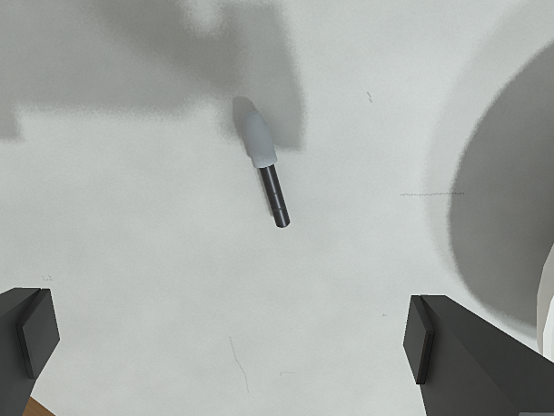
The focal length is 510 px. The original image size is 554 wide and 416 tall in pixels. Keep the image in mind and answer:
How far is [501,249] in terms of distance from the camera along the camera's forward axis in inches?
9.01

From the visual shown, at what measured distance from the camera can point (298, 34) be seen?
7.41 inches

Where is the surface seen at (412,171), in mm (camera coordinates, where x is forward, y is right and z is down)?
(212, 57, -16)

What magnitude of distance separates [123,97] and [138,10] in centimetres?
3.4

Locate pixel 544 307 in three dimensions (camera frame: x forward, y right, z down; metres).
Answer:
(0.181, 0.096, 0.036)

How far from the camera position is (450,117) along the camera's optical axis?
20.2cm

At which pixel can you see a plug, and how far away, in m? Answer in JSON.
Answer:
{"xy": [266, 163], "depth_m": 0.201}

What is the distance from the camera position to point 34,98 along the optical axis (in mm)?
201

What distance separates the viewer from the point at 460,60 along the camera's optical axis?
19.2 cm

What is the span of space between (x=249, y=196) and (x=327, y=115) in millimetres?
48

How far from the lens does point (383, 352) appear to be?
0.845 ft

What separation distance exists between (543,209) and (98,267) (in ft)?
0.663

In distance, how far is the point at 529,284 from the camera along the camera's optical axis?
237 millimetres

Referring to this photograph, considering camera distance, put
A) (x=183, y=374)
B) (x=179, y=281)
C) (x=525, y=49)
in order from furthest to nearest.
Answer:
(x=183, y=374) > (x=179, y=281) > (x=525, y=49)

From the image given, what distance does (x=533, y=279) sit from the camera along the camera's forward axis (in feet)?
0.774

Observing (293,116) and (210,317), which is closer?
(293,116)

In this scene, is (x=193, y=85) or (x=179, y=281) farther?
(x=179, y=281)

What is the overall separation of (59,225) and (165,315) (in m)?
0.066
